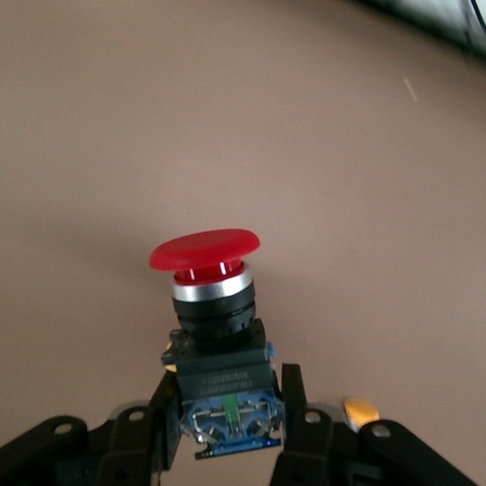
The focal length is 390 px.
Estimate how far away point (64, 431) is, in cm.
10.8
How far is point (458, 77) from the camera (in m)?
0.438
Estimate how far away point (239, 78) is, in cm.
41.7
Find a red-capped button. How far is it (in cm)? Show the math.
Location: (207, 257)
Endpoints: (152, 266), (256, 249)
Size in pixels = sqrt((256 - 152)**2 + (266 - 249)**2) = 105 px
Actual size ~ 3.7 cm
Distance = focal length * actual size / size in pixels = 390 * 3.7 / 105 = 13.7 cm
